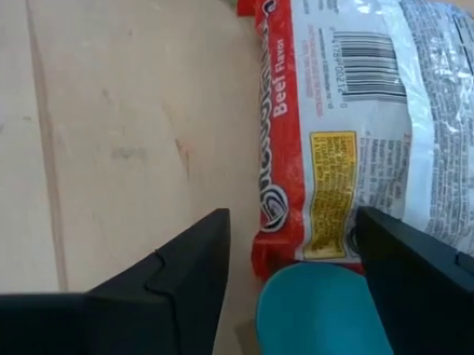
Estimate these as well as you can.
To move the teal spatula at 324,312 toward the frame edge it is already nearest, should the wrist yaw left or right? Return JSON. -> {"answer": "left"}
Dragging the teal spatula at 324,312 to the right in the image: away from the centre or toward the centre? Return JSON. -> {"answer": "away from the centre"}
